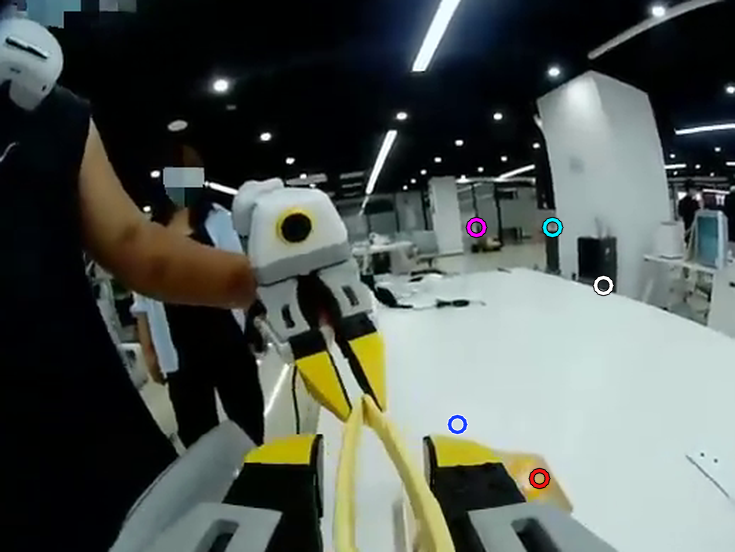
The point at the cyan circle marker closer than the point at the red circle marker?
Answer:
no
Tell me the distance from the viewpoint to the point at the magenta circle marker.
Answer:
Its depth is about 18.7 ft.
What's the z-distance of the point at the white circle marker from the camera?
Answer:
The point at the white circle marker sits about 6.8 ft away.
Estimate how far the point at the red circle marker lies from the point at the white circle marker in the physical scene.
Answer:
approx 8.6 ft
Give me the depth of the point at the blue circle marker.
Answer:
Looks like 1.5 ft.
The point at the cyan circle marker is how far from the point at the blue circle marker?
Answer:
Estimated: 11.5 ft.
